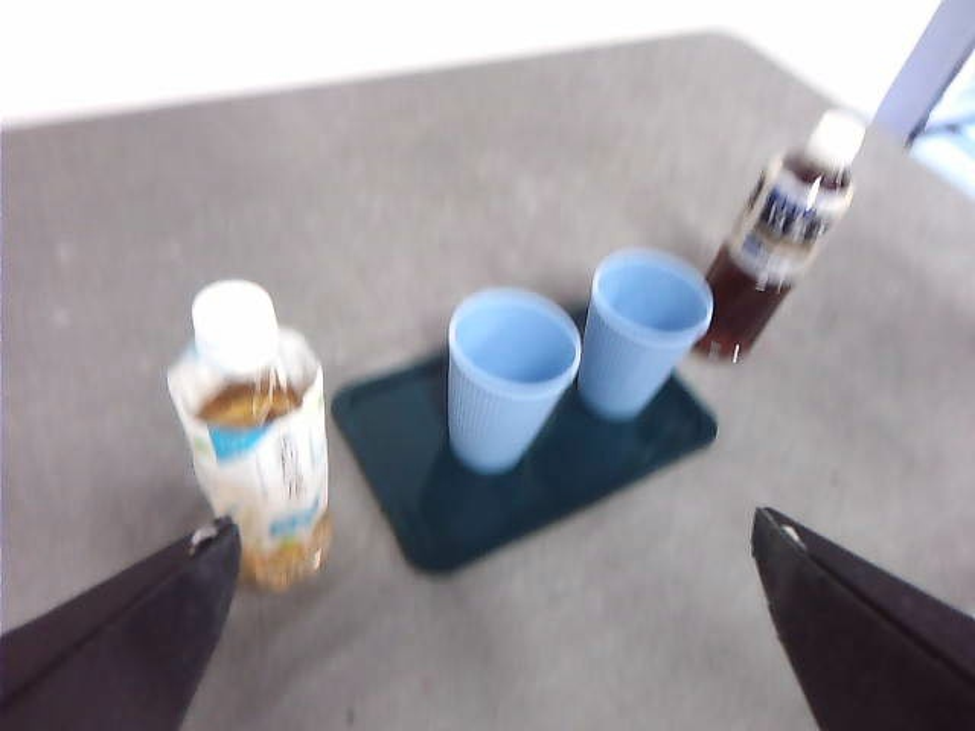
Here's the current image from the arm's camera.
hand lateral shift for the white cap at (235,320) - left by 107mm
hand lateral shift for the bottle at (246,387) - left by 110mm
fingertip approach distance the white cap at (235,320) - 162mm
estimated depth of the bottle at (246,387) - 299mm
